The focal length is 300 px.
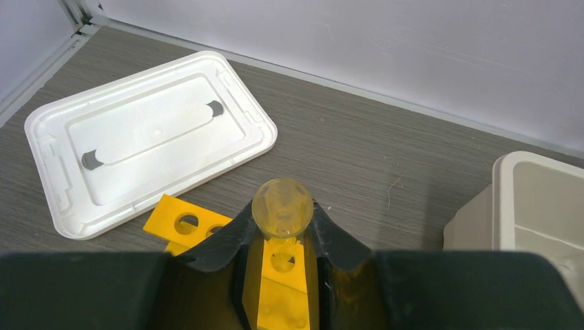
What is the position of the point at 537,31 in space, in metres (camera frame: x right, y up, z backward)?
(0.317, 0.175, -0.375)

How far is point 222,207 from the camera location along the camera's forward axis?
0.380 meters

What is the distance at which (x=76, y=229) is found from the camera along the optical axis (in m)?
0.336

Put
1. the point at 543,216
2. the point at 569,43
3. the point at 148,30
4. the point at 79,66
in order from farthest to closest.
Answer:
the point at 148,30
the point at 79,66
the point at 569,43
the point at 543,216

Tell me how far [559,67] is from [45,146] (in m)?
0.701

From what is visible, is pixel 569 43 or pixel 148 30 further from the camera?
pixel 148 30

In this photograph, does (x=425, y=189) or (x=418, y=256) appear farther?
(x=425, y=189)

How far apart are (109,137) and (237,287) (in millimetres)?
418

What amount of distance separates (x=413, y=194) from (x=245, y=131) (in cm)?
25.2

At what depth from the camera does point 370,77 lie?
0.501m

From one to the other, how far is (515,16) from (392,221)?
29.9 cm

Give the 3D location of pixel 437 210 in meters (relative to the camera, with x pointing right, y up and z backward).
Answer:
(0.203, -0.056, -0.403)

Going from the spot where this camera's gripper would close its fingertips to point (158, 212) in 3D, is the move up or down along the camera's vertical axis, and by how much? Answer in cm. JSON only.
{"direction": "down", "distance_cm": 2.3}

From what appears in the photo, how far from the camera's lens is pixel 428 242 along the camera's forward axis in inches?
14.96

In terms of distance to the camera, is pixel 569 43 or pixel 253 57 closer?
pixel 569 43

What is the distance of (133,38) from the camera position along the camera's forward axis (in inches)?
20.33

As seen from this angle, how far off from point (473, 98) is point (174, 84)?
479 millimetres

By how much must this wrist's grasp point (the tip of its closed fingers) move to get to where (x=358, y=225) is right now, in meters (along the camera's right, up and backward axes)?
(0.093, -0.055, -0.234)

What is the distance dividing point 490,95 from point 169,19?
0.552m

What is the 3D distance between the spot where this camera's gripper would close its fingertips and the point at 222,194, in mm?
253

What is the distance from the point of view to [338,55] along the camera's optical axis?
486 mm

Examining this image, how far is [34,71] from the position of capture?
0.465m

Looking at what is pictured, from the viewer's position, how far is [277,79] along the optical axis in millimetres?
495

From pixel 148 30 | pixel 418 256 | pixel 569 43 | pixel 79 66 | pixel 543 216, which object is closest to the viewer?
pixel 418 256

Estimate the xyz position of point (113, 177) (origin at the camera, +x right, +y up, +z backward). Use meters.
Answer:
(-0.226, -0.011, -0.383)

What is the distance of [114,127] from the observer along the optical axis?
1.374 feet

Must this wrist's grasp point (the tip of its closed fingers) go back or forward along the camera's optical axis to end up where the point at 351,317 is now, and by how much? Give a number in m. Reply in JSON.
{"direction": "back", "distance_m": 0.094}
